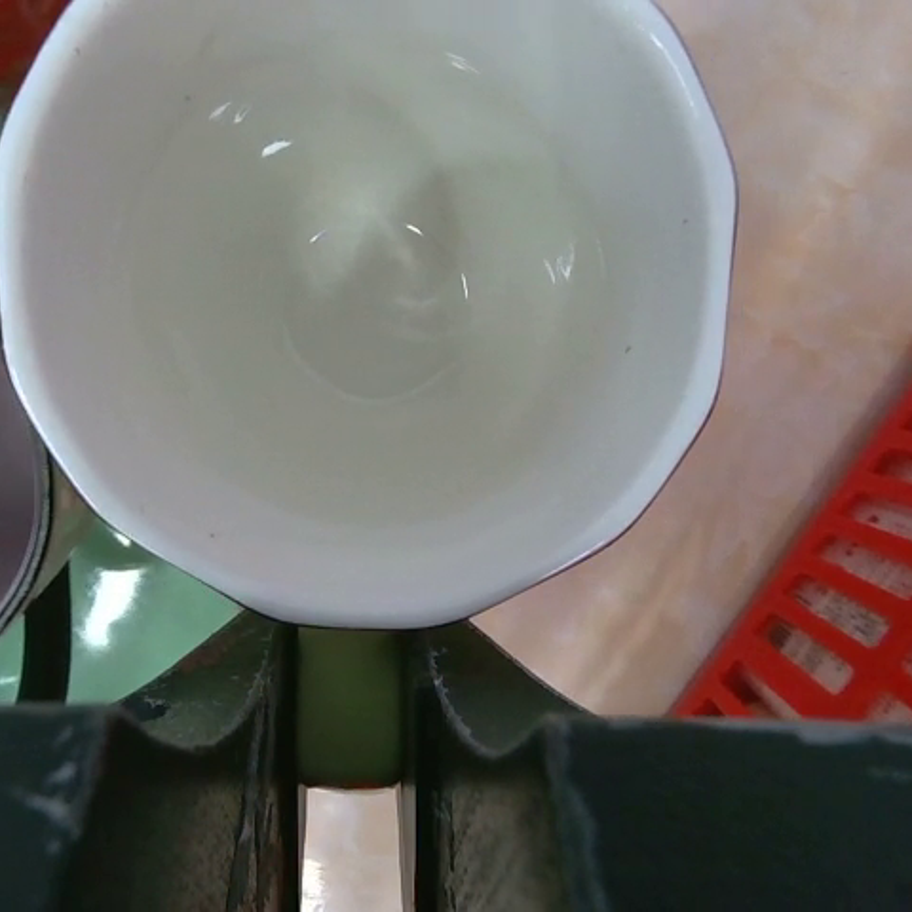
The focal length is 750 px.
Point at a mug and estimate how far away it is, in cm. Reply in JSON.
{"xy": [365, 276], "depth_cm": 12.1}
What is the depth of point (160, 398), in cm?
10.0
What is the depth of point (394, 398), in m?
0.121
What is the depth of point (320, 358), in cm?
12.1
